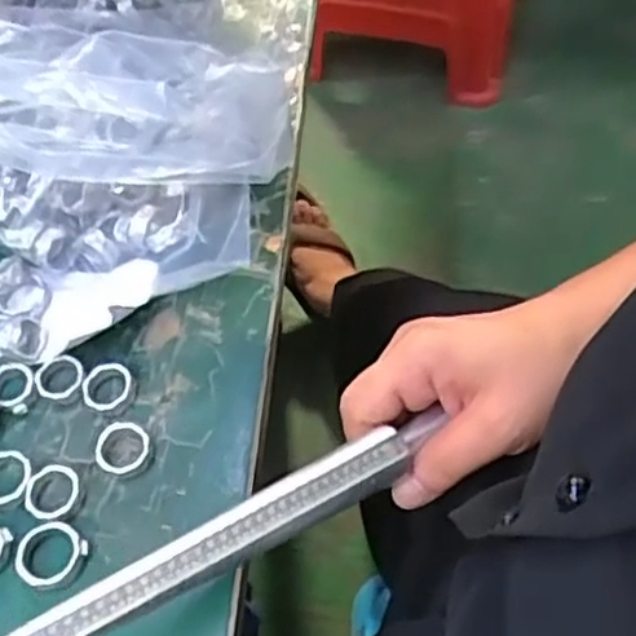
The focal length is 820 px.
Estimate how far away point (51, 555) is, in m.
0.31
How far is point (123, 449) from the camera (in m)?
0.33
